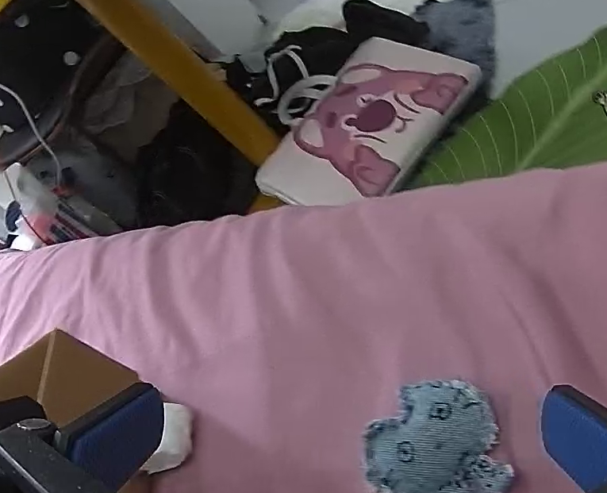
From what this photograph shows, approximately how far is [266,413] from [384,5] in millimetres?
1241

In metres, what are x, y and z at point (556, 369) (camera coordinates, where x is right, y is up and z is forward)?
(0.105, -0.052, 0.227)

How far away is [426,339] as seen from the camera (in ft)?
0.918

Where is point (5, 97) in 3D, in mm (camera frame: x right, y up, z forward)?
(-693, 340, 1210)

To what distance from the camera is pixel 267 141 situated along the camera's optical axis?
3.675ft

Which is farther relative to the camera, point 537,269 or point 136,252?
point 136,252

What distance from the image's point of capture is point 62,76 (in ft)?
4.081

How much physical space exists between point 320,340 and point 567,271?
0.459 feet

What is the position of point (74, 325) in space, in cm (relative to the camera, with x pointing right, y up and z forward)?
(-21.8, -7.4, 52.7)

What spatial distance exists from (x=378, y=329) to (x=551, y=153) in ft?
2.163

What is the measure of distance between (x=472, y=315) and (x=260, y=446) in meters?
0.138

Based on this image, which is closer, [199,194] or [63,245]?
[63,245]

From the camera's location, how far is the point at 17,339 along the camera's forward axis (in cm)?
60.7

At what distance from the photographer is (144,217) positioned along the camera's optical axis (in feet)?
4.332

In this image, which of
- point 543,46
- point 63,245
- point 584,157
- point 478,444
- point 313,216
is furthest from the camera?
point 543,46

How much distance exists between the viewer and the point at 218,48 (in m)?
1.560

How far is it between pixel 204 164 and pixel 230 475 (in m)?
0.957

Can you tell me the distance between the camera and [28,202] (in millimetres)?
1253

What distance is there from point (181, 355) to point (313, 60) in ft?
2.975

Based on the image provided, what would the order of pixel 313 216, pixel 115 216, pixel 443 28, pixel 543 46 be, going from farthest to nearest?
pixel 115 216
pixel 443 28
pixel 543 46
pixel 313 216

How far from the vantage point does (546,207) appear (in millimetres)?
272

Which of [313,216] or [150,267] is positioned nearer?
[313,216]

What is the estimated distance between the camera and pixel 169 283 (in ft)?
1.465
